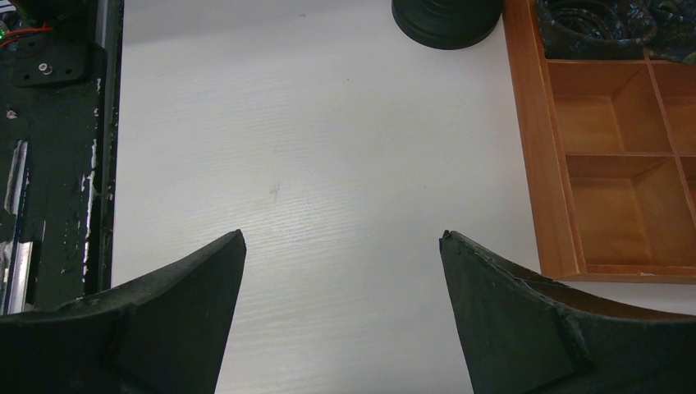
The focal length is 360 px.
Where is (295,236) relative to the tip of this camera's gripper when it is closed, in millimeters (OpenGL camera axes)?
(-41, -16, -149)

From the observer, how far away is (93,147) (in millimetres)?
329

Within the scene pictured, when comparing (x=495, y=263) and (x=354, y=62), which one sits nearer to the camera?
(x=495, y=263)

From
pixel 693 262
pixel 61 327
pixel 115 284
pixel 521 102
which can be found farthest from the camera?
pixel 521 102

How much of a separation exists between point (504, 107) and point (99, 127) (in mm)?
385

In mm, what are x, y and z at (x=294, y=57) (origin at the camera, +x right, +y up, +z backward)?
(-52, 143, -358)

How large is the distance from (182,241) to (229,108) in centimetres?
13.2

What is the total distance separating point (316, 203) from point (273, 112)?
102 mm

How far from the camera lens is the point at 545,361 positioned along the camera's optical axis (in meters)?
0.072

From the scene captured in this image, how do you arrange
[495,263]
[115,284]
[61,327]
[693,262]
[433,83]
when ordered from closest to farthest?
[61,327] → [495,263] → [693,262] → [115,284] → [433,83]

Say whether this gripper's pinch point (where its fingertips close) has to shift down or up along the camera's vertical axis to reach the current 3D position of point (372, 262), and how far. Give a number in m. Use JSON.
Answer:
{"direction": "down", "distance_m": 0.035}

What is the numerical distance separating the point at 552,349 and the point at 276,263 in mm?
244

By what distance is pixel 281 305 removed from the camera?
281mm

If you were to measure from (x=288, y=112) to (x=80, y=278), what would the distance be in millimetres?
227

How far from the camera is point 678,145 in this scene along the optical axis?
313 mm

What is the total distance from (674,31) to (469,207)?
0.208 m

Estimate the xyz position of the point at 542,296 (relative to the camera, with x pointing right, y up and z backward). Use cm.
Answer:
(4.4, -2.2, -7.9)

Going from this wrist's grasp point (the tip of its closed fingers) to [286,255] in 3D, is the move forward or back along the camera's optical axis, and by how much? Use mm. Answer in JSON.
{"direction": "forward", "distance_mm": 144}

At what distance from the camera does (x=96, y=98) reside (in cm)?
34.5

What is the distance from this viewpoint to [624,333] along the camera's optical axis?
51 mm

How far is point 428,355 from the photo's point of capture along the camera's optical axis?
26.7 cm

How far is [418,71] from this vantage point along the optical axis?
0.348 meters

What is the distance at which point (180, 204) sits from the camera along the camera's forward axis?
1.019ft

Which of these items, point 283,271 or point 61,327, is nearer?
point 61,327

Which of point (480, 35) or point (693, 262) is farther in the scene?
point (480, 35)

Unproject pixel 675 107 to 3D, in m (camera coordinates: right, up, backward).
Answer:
(0.304, 0.083, -0.325)

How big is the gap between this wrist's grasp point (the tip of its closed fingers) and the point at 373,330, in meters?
0.152
